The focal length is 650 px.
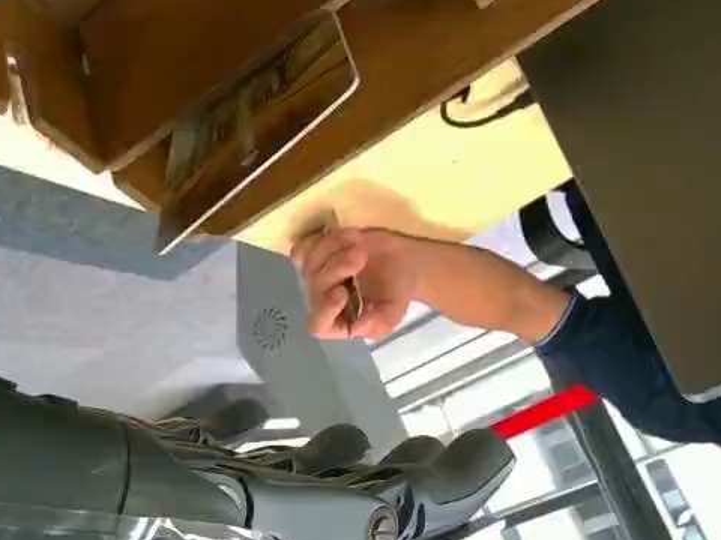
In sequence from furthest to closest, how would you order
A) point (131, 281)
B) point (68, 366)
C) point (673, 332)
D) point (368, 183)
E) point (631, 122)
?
point (68, 366) > point (131, 281) > point (368, 183) > point (631, 122) > point (673, 332)

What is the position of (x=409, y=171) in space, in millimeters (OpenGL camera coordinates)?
(35, 72, -484)

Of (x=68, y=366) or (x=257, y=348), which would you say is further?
(x=68, y=366)

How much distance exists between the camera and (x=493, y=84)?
1.380 ft

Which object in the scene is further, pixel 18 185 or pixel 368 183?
pixel 18 185

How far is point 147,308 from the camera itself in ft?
7.358

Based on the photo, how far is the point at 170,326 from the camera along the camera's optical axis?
7.997ft

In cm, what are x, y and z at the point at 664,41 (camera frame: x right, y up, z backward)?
(12.7, 9.6, -28.0)

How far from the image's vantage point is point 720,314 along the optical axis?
0.209m

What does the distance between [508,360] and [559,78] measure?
3.460 meters

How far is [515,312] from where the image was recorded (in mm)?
676

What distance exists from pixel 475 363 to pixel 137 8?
368.2cm

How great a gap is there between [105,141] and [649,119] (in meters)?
0.208

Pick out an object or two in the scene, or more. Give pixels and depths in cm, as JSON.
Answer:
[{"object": "card", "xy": [257, 119], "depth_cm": 13.7}]

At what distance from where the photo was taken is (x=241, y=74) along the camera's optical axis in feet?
0.501

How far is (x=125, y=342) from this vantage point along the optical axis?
8.010 feet

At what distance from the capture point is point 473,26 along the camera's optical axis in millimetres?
157

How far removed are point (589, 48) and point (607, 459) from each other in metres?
3.284
